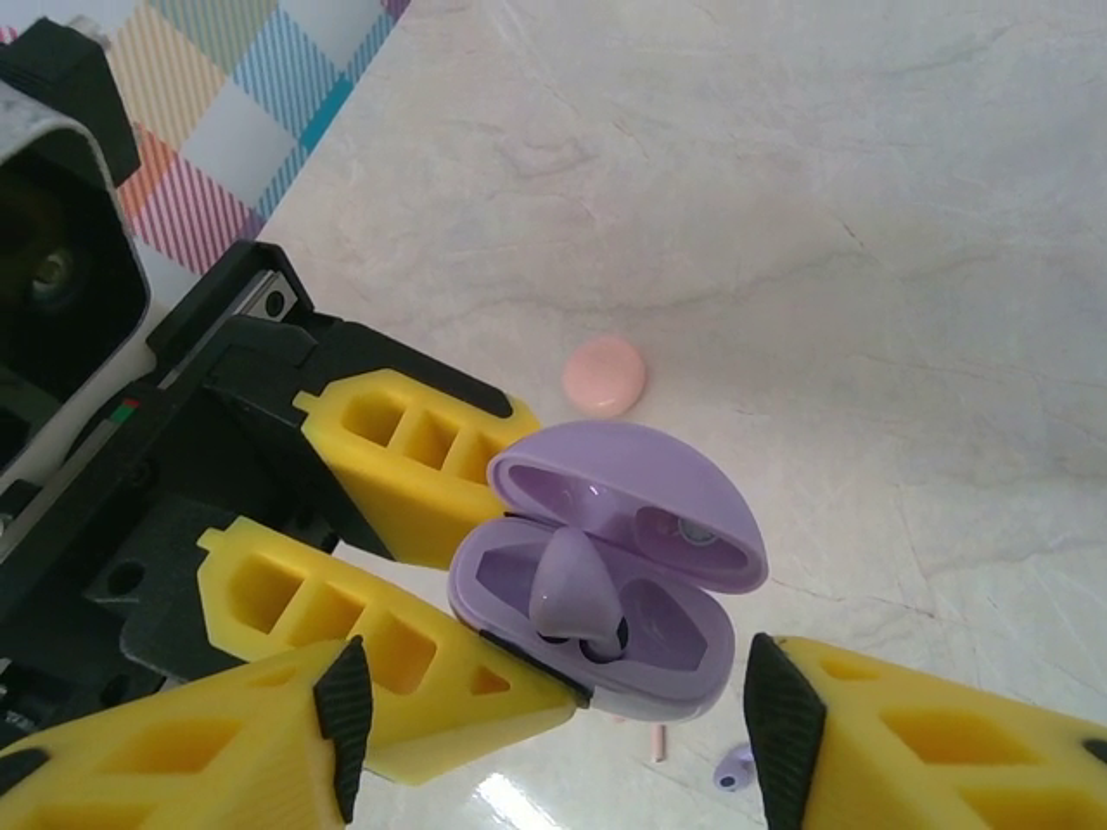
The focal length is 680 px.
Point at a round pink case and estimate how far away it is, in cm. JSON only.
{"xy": [606, 374], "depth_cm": 38.2}
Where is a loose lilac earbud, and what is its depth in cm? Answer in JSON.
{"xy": [735, 768], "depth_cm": 29.1}
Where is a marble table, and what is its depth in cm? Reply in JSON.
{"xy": [865, 260], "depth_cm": 35.6}
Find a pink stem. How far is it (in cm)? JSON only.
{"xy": [658, 746], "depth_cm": 31.2}
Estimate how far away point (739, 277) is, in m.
0.39
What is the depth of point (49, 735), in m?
0.07
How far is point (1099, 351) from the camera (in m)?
0.29
